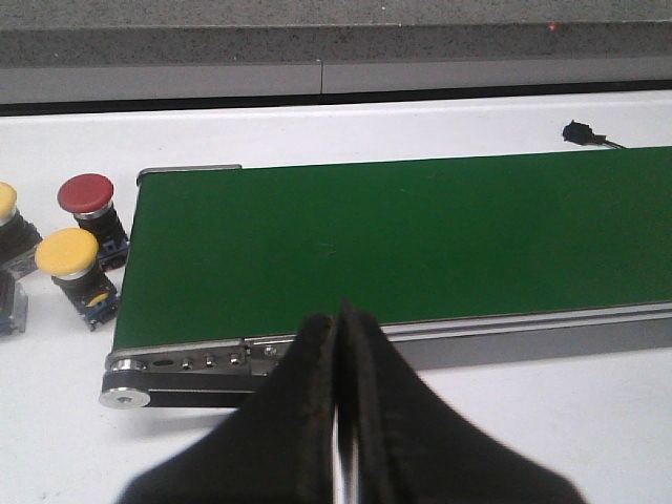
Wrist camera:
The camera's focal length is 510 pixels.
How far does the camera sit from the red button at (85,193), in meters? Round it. 0.38
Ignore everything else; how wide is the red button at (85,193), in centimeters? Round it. 4
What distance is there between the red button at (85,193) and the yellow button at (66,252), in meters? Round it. 0.05
